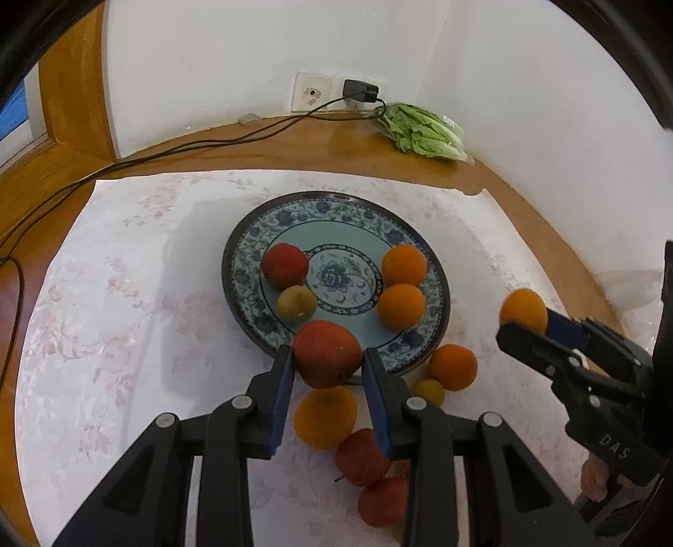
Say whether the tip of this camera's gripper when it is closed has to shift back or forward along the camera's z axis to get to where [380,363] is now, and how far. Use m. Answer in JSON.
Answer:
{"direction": "back", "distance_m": 0.028}

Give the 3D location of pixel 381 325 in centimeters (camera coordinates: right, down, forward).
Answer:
(3.9, 2.7, 18.0)

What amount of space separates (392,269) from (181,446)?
16.8cm

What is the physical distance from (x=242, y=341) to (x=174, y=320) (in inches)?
2.01

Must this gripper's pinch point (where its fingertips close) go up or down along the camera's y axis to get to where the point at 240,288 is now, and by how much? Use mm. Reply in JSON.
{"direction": "up", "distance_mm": 34}

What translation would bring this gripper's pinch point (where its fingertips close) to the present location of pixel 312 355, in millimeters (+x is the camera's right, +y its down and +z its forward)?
(-5, -6, -25)

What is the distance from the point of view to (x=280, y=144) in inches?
13.37

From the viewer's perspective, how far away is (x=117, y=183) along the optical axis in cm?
22.7

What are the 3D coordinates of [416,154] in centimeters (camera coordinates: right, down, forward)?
(17.1, -25.1, 42.0)

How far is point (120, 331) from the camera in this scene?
137 millimetres

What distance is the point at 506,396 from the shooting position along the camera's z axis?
6.65 inches

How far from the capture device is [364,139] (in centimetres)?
40.8

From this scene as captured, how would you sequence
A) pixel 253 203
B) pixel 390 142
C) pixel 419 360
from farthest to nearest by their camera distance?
pixel 390 142 → pixel 253 203 → pixel 419 360

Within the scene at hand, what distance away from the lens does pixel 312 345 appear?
4.23 inches

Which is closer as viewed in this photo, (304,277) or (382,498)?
(382,498)

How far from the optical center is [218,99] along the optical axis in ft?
1.038

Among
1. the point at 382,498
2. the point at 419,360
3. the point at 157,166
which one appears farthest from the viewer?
the point at 157,166

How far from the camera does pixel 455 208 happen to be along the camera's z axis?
31.6 centimetres

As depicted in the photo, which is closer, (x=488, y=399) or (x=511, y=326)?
(x=511, y=326)

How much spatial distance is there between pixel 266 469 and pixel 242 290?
0.373 ft

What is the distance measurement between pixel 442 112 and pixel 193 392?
803 millimetres

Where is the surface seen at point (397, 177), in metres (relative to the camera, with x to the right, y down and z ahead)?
(0.104, -0.161, 0.344)

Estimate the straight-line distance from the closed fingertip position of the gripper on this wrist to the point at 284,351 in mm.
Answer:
29

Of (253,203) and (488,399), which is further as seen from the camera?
(253,203)

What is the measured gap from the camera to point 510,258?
0.896 feet

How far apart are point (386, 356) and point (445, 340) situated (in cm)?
6.4

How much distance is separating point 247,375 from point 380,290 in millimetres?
116
